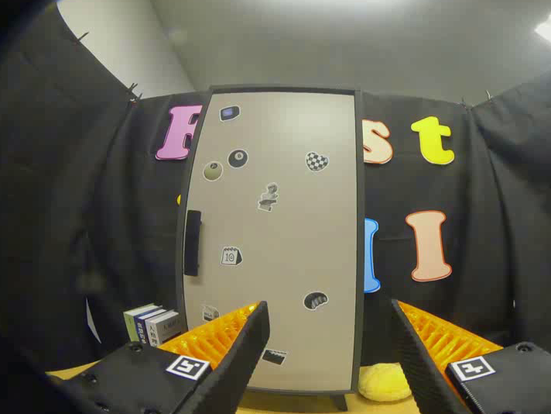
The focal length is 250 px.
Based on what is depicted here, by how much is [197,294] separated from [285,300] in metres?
0.190

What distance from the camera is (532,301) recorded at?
452mm

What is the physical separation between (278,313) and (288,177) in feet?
1.050

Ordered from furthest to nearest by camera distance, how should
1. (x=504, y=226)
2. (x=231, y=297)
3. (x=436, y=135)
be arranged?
(x=436, y=135) > (x=504, y=226) > (x=231, y=297)

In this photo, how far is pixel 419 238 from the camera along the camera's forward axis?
2.801 feet

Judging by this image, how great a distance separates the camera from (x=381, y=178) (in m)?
0.949

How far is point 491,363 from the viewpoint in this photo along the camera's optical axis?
0.160 ft

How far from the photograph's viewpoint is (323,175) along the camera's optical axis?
0.505m

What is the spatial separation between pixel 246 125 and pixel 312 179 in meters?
0.213

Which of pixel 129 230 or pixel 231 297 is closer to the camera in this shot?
pixel 231 297

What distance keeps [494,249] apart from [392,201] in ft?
1.549

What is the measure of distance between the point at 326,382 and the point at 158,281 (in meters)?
0.784

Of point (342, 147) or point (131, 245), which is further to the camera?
point (131, 245)

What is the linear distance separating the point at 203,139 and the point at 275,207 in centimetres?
25.3

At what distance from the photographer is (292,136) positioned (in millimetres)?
533

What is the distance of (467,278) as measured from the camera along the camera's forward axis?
735 mm

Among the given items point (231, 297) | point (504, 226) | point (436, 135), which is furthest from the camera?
point (436, 135)

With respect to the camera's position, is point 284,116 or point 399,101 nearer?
point 284,116

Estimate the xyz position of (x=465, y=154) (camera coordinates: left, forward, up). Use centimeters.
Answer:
(-80.5, 85.0, 26.7)

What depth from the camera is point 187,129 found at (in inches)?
43.00

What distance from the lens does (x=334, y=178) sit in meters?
0.500

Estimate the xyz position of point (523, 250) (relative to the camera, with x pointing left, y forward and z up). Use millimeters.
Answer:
(-834, 548, -186)

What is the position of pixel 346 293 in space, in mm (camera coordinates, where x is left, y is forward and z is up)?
(-132, 458, -196)
